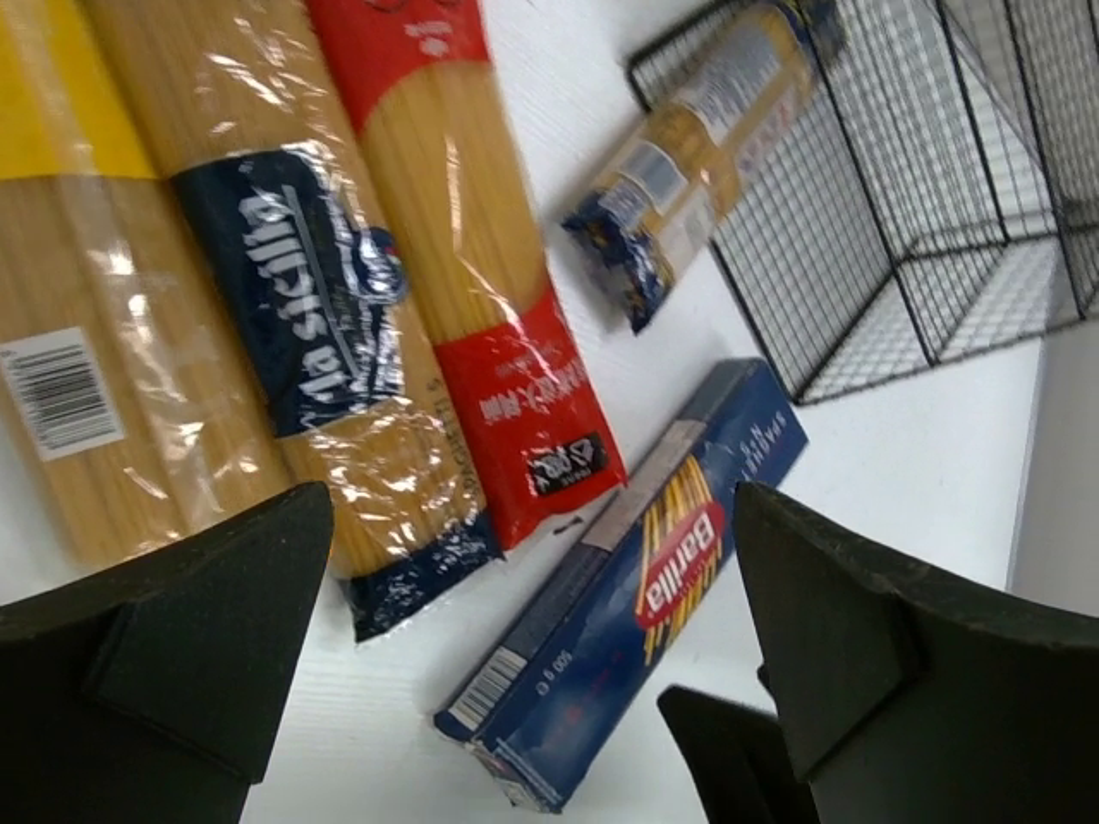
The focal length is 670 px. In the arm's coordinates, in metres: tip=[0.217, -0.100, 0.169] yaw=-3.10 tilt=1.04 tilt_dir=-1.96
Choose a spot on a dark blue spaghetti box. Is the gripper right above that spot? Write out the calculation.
Dark blue spaghetti box: pixel (546, 696)
Where the gripper would land: (336, 468)
Offset right in the picture ≈ 0.095 m
Offset up in the picture ≈ -0.109 m
Picture right, in the arm's axes = (cos(yaw), sin(yaw)) = (cos(-3.10), sin(-3.10)) = (-0.999, -0.042)
Picture up, in the arm's axes = (-sin(yaw), cos(yaw)) = (0.042, -0.999)
Move = offset right · picture right + offset up · picture up = 0.095 · (-0.999, -0.042) + (-0.109) · (0.042, -0.999) = (-0.099, 0.105) m
New position = tip + move = (0.217, -0.100) + (-0.099, 0.105) = (0.118, 0.005) m
Length of the move = √((-0.099)² + 0.105²) = 0.144 m
Lined up (within 0.02 m)? 0.144 ≥ 0.02, so no
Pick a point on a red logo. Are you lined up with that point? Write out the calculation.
Red logo: pixel (677, 567)
Where the gripper would land: (336, 468)
Offset right in the picture ≈ 0.177 m
Offset up in the picture ≈ -0.059 m
Picture right, in the arm's axes = (cos(yaw), sin(yaw)) = (cos(-3.10), sin(-3.10)) = (-0.999, -0.042)
Picture up, in the arm's axes = (-sin(yaw), cos(yaw)) = (0.042, -0.999)
Move = offset right · picture right + offset up · picture up = 0.177 · (-0.999, -0.042) + (-0.059) · (0.042, -0.999) = (-0.179, 0.052) m
New position = tip + move = (0.217, -0.100) + (-0.179, 0.052) = (0.038, -0.048) m
Length of the move = √((-0.179)² + 0.052²) = 0.186 m
Lined up (within 0.02 m)? 0.186 ≥ 0.02, so no
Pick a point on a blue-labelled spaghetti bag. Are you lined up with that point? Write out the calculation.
Blue-labelled spaghetti bag: pixel (684, 170)
Where the gripper would land: (336, 468)
Offset right in the picture ≈ 0.186 m
Offset up in the picture ≈ 0.154 m
Picture right, in the arm's axes = (cos(yaw), sin(yaw)) = (cos(-3.10), sin(-3.10)) = (-0.999, -0.042)
Picture up, in the arm's axes = (-sin(yaw), cos(yaw)) = (0.042, -0.999)
Move = offset right · picture right + offset up · picture up = 0.186 · (-0.999, -0.042) + 0.154 · (0.042, -0.999) = (-0.179, -0.162) m
New position = tip + move = (0.217, -0.100) + (-0.179, -0.162) = (0.038, -0.262) m
Length of the move = √((-0.179)² + (-0.162)²) = 0.241 m
Lined up (within 0.02 m)? 0.241 ≥ 0.02, so no
